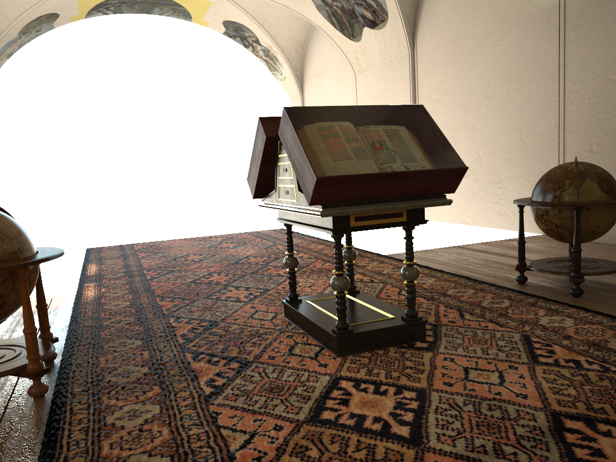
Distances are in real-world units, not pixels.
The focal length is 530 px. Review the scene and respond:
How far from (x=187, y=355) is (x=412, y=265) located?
1.99 metres

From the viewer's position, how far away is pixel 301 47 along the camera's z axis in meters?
19.7

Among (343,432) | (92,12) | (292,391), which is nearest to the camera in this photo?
(343,432)

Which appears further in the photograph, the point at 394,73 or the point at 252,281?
the point at 394,73

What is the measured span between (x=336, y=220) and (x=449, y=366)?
134cm

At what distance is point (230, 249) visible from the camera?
10.3 meters

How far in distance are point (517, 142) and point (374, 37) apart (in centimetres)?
580

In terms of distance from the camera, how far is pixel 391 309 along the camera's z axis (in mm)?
4759

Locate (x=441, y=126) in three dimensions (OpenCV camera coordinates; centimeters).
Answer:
(314, -271, 1258)

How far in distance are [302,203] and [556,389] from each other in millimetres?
2195

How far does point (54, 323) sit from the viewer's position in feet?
18.8

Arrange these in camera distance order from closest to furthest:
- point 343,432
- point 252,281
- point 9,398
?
point 343,432
point 9,398
point 252,281

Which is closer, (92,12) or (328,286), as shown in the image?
(328,286)

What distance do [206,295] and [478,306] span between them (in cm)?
320

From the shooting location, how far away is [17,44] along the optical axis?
58.7ft

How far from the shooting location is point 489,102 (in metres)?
11.0

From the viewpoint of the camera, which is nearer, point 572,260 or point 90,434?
point 90,434

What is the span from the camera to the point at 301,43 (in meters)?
19.5

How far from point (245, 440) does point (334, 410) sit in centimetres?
59

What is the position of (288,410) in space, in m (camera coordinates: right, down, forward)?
(-0.12, 1.04, 3.28)

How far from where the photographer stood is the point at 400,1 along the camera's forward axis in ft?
41.6

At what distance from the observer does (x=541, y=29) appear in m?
9.51

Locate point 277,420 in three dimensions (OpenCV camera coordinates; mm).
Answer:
(-184, 1062, 3172)
